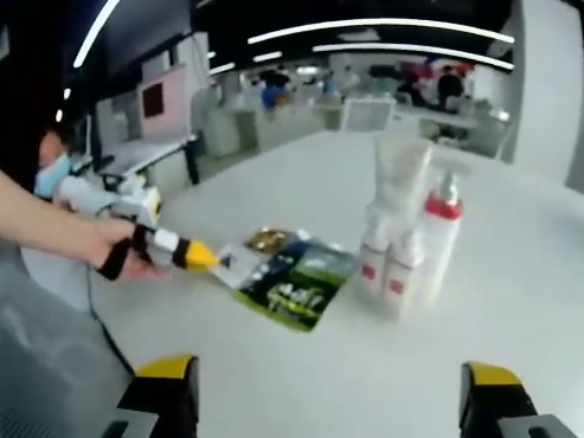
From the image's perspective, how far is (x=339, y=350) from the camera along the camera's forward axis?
0.731ft

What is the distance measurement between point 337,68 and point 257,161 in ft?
12.75

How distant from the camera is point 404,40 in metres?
3.03

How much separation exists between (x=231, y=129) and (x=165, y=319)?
3.36m

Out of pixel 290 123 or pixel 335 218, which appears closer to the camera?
pixel 335 218

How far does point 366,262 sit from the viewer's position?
24.3cm

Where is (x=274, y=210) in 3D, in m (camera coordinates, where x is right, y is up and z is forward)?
(-0.035, 0.018, 0.501)

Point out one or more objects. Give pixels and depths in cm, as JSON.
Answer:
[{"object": "counter", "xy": [423, 425], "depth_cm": 13.6}, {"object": "red collar", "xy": [442, 208], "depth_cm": 20.4}, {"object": "green-and-black packet", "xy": [299, 283], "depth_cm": 31.1}]

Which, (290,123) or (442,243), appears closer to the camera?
(442,243)

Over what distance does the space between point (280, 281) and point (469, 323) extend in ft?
0.80

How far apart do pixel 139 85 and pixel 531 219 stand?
128.4 cm

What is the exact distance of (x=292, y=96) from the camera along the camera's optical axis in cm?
290.1

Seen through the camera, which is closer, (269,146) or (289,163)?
(289,163)

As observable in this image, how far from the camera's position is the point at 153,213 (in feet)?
1.10

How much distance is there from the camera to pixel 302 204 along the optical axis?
1.671 ft

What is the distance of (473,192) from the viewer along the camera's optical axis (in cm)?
51.3

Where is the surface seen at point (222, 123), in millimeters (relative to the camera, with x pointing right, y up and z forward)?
(-982, 1329, 3222)

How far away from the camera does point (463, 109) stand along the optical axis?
277.7 cm
